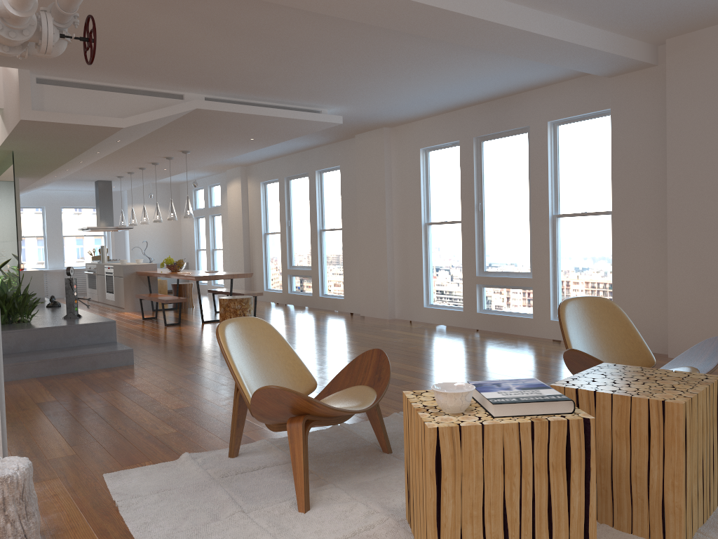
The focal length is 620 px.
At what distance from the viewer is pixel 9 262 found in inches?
308

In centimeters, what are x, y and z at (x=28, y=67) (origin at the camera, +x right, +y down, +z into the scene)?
(-287, -175, 539)

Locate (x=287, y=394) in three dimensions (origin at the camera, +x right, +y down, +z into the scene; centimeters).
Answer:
(-29, 51, 254)

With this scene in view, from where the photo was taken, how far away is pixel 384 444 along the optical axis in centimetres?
321

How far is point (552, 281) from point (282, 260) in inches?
235

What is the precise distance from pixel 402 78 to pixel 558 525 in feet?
16.2

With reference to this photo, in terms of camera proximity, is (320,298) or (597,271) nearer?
(597,271)

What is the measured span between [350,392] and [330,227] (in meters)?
7.45

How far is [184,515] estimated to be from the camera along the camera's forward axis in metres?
2.56

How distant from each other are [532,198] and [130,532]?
5.53m

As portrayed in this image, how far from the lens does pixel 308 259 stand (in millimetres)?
10947

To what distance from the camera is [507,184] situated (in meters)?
7.22

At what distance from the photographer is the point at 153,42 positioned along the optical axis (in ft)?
15.9

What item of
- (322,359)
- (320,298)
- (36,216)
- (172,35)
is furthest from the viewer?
(36,216)

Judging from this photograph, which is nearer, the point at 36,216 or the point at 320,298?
the point at 320,298

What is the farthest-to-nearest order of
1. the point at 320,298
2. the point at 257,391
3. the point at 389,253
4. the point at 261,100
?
1. the point at 320,298
2. the point at 389,253
3. the point at 261,100
4. the point at 257,391

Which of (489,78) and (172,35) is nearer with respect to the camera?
(172,35)

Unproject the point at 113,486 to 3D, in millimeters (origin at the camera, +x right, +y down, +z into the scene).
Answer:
(-1141, 1011, 2896)

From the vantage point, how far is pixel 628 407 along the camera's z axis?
7.45 feet

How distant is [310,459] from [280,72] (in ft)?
12.7

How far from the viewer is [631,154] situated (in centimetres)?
588

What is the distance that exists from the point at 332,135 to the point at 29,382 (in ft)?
18.0

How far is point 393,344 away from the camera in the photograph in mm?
6660
